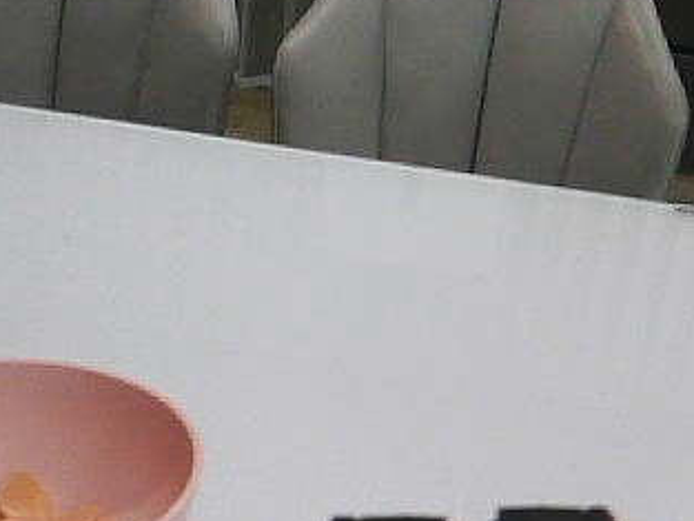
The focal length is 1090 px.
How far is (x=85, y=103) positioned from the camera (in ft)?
4.60

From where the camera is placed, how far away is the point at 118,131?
90.1cm

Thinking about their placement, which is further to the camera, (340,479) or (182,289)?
(182,289)

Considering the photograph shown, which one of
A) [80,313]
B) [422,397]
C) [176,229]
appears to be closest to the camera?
[422,397]

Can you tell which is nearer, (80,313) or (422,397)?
(422,397)

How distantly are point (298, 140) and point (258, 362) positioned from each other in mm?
723

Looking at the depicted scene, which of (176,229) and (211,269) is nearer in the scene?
(211,269)

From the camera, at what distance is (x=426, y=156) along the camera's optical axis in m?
1.33

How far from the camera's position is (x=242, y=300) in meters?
0.63

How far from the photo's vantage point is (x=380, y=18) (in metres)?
1.29

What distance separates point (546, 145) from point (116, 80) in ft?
1.74

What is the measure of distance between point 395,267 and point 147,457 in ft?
1.07

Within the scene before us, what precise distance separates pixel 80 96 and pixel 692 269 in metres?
0.89

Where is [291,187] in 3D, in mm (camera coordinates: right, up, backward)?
(-41, 54, -821)

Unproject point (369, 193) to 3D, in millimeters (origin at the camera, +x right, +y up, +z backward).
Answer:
(17, 50, -830)

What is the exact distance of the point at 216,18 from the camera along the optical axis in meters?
1.28

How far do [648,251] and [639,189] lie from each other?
450 mm

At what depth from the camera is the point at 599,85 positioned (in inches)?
49.35

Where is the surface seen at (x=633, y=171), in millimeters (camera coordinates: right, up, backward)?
(323, 101, -1215)

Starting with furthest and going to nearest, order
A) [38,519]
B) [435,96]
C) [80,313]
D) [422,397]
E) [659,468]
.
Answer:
1. [435,96]
2. [80,313]
3. [422,397]
4. [659,468]
5. [38,519]

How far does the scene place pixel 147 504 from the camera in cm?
39.3

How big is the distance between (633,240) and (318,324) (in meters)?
0.30

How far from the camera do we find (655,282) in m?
0.72
